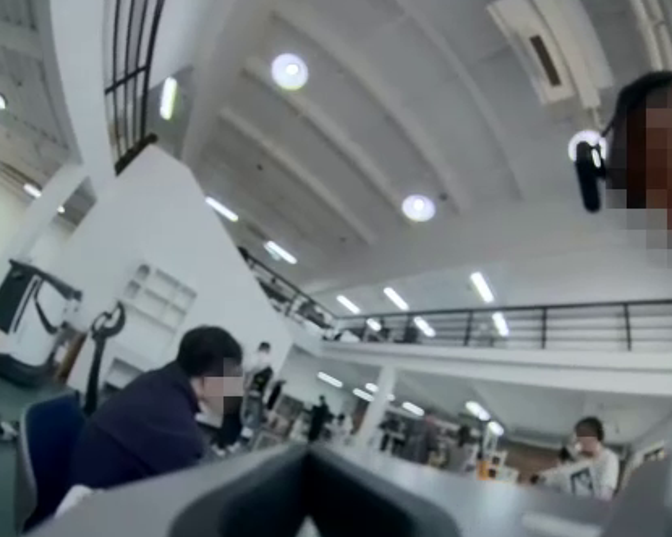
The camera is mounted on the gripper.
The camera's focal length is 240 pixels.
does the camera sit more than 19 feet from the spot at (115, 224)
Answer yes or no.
No

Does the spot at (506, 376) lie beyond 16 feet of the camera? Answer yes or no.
No

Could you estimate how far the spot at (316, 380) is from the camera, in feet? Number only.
23.8

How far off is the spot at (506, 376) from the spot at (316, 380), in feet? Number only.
18.9

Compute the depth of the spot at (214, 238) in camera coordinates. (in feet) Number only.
12.0

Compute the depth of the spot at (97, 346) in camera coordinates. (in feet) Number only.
2.3

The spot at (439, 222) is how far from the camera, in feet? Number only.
20.0

